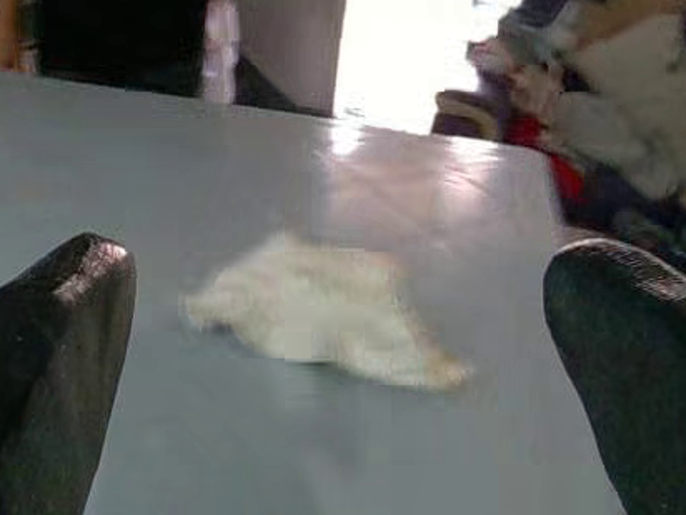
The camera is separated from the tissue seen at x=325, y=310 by 14.4 inches.
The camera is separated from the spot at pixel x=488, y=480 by 11.9 inches.
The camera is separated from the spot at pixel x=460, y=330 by 16.1 inches.
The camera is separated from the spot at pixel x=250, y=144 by 29.8 inches.
